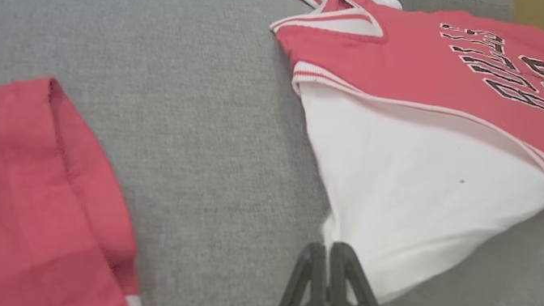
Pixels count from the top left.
foreground pick, the surface at (382, 97) vs the surface at (444, 210) ... The surface at (444, 210).
the surface at (74, 136) depth (from camera) ... 17cm.
the surface at (79, 146) camera depth ... 17cm.
